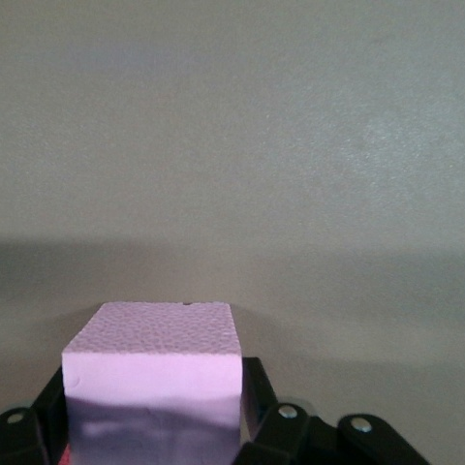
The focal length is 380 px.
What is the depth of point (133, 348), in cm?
12.3
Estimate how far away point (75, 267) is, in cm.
18.1
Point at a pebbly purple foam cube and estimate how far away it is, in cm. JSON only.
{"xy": [151, 370], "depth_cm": 11.9}
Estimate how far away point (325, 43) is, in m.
0.17
